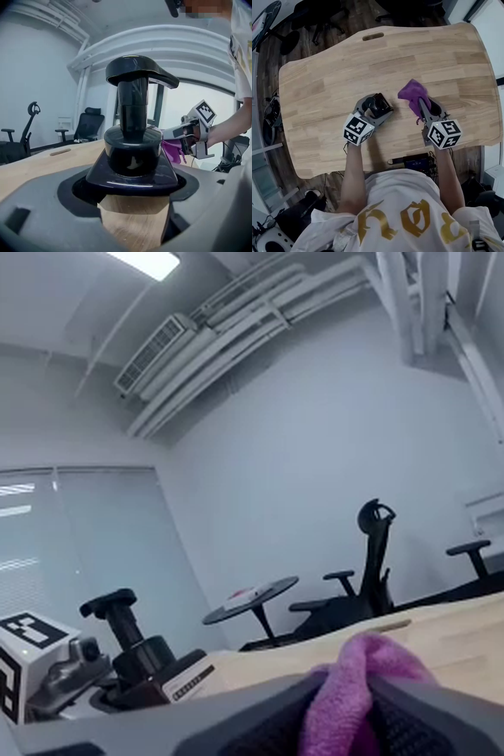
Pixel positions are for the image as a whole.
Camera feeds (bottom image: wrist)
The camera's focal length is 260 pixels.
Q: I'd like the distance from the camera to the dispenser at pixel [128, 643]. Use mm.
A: It's about 204mm away.
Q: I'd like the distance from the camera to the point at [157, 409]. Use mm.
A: It's about 2754mm away.
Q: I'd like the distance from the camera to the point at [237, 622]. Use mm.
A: It's about 2683mm away.
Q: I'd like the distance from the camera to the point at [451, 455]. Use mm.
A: It's about 1518mm away.
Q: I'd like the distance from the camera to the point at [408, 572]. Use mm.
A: It's about 1715mm away.
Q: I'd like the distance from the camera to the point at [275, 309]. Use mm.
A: It's about 1879mm away.
